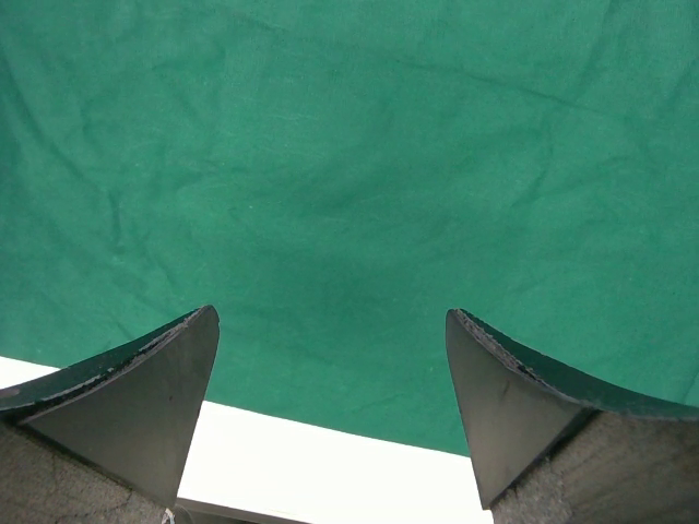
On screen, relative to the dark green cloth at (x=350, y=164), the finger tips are lower.
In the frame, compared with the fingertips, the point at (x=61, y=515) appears lower.
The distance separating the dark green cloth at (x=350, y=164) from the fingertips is 187 millimetres.
